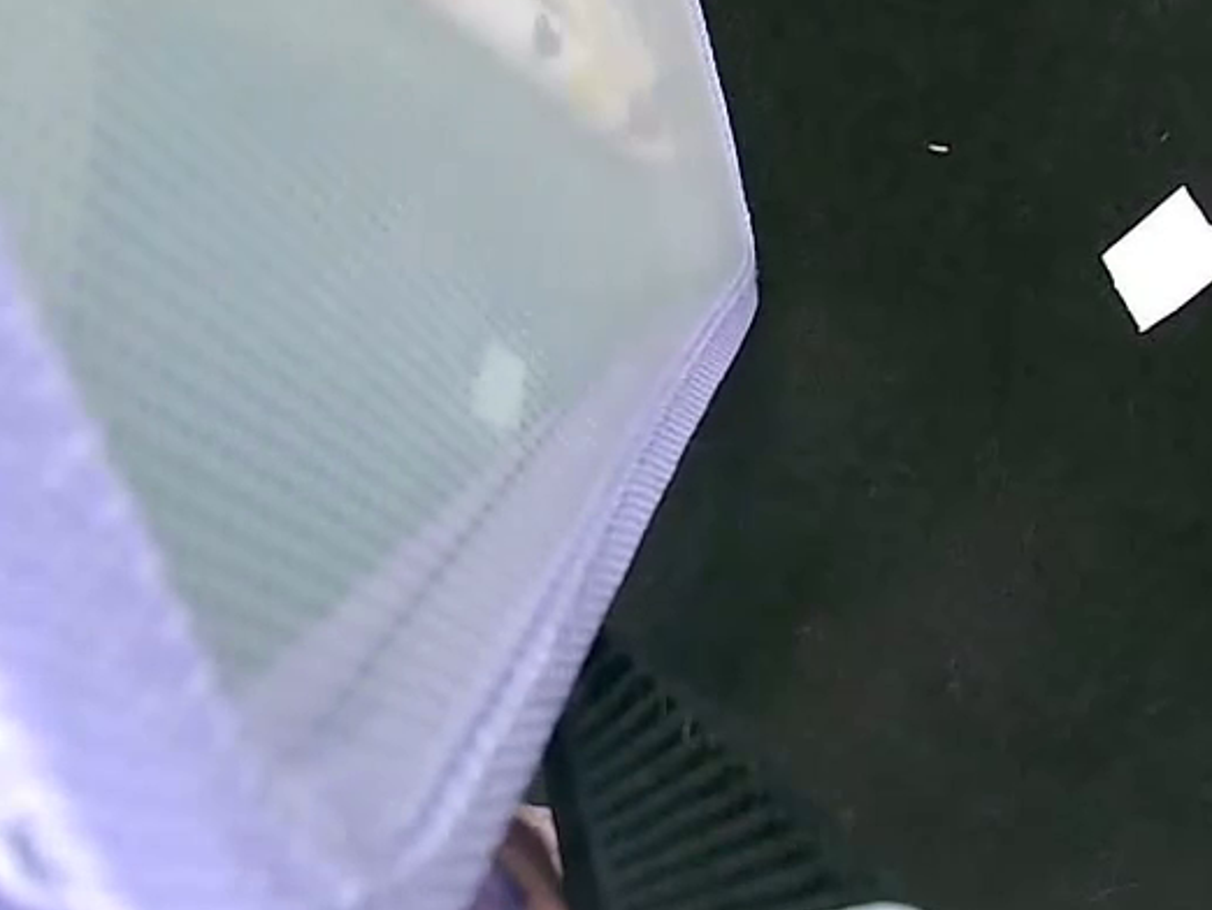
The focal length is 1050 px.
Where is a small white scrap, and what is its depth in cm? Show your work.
Location: (1169, 256)
Opposite edges: (1135, 224), (1192, 297)
Size in pixels = √((1192 − 1135)² + (297 − 224)²) = 93 px
Actual size ≈ 2.2 cm
Depth = focal length × actual size / size in pixels = 1050 × 2.2 / 93 = 24.8 cm
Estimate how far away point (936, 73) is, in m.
0.23
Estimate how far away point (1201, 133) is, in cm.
23.1
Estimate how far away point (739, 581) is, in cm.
25.9
